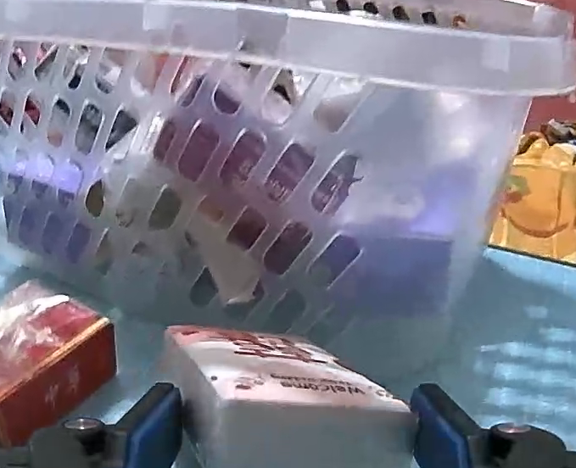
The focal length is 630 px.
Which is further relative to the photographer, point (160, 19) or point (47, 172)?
point (47, 172)

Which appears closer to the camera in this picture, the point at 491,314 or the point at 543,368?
the point at 543,368

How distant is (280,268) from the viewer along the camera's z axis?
21.4cm

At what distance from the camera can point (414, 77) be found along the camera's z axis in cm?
15.0

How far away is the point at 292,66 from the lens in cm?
16.2

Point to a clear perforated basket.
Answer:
(220, 20)

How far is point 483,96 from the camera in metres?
0.167

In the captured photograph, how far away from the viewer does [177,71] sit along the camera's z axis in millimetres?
189

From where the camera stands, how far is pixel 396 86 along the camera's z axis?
16.3 centimetres

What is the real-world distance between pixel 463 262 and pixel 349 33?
0.326 ft

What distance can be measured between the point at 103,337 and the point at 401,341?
104 mm

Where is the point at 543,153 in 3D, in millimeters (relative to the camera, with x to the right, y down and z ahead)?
(472, -150, 1104)

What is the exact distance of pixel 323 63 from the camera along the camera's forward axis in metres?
0.158

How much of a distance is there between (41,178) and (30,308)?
61 millimetres

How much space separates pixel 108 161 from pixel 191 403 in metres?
0.125

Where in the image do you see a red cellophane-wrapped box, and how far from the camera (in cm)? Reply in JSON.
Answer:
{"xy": [21, 359], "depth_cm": 18.9}

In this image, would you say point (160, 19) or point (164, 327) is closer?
point (160, 19)

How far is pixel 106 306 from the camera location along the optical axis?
0.264 metres

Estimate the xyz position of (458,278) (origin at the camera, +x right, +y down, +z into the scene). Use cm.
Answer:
(6.0, 1.6, 21.9)
